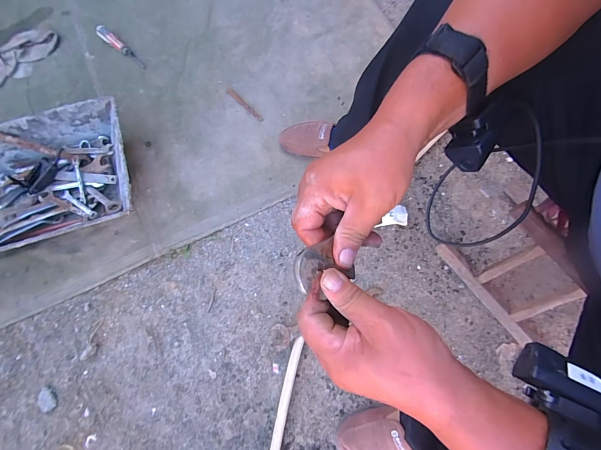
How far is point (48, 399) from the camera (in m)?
0.644
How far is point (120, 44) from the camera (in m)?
0.827
